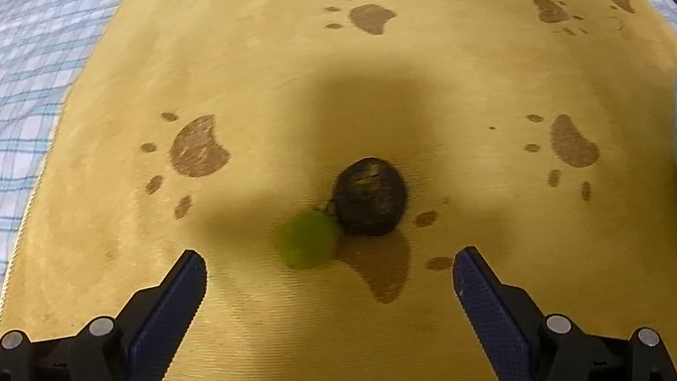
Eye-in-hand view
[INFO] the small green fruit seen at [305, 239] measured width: 3.2 centimeters
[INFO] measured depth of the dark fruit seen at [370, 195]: 17.4 centimeters
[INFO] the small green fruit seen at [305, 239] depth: 16.3 centimeters
